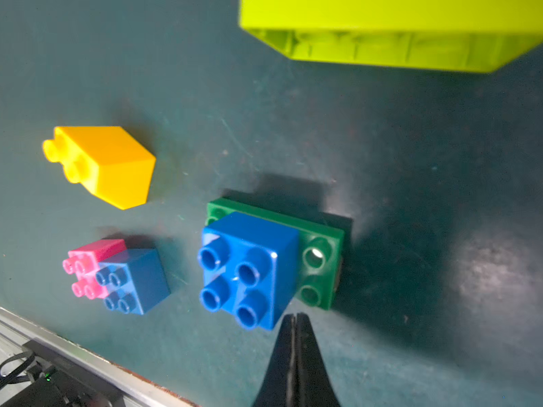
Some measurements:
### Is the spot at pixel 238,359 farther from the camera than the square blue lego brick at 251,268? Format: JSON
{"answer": true}

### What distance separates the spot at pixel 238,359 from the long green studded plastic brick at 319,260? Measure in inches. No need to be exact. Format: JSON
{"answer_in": 4}

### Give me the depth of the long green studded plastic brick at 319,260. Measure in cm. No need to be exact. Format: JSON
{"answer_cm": 9}

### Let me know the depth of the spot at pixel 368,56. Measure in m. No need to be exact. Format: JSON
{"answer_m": 0.07}

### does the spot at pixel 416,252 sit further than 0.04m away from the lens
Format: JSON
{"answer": true}

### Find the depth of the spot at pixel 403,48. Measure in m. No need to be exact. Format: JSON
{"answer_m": 0.07}

